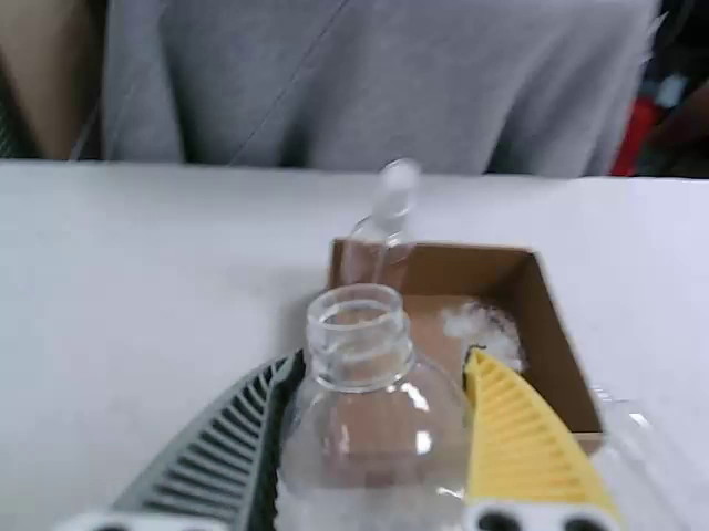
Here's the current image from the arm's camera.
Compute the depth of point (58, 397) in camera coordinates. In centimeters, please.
Around 31 cm.
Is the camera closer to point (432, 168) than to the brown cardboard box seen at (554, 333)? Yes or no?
no
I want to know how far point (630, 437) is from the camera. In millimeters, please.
Maybe 339 mm.
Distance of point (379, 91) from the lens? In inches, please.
I'd say 19 in.
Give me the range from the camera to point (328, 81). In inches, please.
Looks like 19 in.
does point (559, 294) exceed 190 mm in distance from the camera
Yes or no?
yes
